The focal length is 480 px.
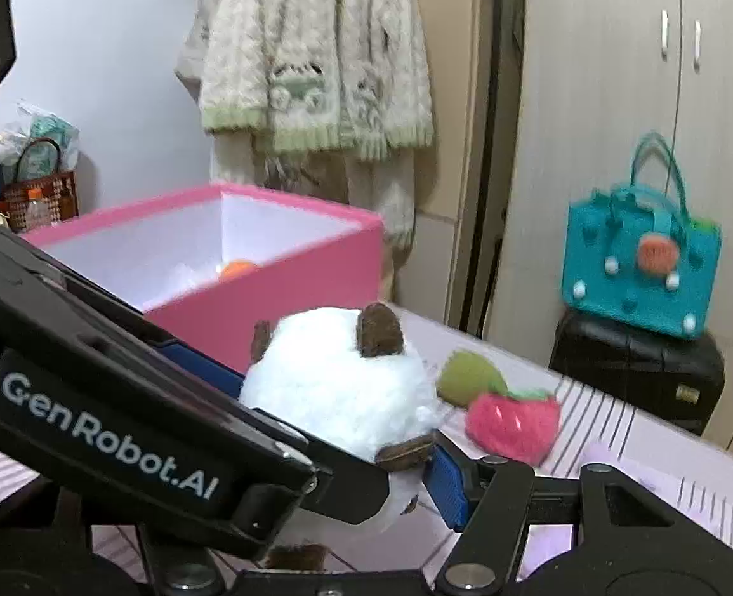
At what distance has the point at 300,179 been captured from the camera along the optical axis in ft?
4.67

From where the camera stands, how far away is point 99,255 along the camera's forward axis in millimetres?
356

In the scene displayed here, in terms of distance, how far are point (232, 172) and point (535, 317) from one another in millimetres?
739

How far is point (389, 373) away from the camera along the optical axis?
0.14m

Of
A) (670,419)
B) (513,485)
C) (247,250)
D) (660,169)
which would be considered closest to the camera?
(513,485)

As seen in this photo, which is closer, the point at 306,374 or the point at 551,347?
the point at 306,374

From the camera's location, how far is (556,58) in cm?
83.5

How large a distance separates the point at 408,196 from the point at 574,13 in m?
0.65

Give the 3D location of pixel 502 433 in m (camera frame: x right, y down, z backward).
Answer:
(0.084, 0.081, -0.272)

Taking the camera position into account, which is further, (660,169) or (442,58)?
(442,58)

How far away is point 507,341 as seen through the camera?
1109mm

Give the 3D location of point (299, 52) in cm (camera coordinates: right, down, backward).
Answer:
(-12.6, -49.7, -85.5)

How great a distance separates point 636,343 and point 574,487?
0.76m

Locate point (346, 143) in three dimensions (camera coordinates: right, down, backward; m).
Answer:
(-0.040, -0.337, -0.991)

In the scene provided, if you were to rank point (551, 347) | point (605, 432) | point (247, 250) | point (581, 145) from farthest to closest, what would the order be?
point (551, 347) > point (581, 145) > point (247, 250) > point (605, 432)

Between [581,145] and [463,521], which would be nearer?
[463,521]

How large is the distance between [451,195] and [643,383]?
2.260 feet

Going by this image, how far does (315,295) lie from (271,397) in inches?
7.09

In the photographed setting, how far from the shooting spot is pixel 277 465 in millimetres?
69

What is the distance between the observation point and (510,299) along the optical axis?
42.20 inches

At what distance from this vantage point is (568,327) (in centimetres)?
80.0

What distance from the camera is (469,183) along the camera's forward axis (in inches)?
46.75

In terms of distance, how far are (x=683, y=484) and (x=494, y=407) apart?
0.518 ft
